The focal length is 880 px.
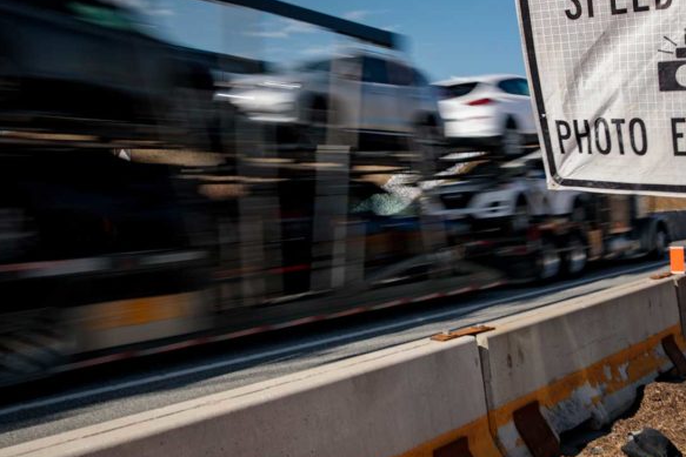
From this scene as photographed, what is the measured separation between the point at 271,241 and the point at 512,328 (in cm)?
459

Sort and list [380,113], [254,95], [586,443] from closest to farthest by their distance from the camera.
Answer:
[586,443]
[254,95]
[380,113]

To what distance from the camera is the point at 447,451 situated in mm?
4320

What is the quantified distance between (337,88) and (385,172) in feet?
4.65

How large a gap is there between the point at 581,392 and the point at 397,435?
206 cm

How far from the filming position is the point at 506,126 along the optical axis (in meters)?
14.6

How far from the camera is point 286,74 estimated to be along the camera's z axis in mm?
9532

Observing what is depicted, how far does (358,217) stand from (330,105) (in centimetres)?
141

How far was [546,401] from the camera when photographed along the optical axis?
5218mm

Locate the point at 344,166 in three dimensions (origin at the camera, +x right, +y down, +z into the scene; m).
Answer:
(0.02, -0.74, 10.35)

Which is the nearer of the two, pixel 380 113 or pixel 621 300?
pixel 621 300

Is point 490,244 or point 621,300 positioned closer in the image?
point 621,300

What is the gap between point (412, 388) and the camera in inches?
163

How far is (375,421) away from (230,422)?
2.84ft

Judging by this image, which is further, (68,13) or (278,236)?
(278,236)

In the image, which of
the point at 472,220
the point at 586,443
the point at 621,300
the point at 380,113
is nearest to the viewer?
the point at 586,443

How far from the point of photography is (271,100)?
30.6 ft

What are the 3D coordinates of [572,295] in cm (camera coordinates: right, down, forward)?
(358, 105, 1349)

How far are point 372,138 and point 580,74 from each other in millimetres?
6965

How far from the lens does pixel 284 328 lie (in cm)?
1003

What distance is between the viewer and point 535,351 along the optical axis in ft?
17.0

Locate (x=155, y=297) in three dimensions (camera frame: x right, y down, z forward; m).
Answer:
(-1.67, 0.62, 8.08)

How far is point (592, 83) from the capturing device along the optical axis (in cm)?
396
